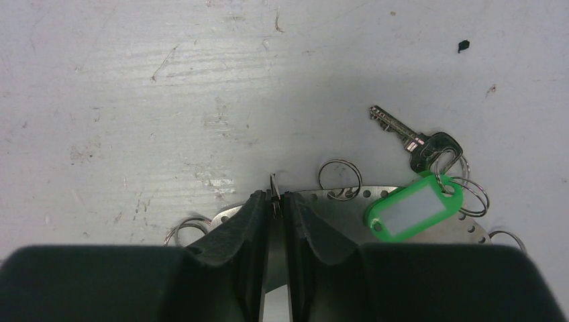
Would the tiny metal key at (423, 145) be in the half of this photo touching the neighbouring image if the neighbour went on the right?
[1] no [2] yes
2
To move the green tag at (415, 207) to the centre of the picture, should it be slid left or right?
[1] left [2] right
1
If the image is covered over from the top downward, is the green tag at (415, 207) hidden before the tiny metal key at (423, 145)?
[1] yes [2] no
2
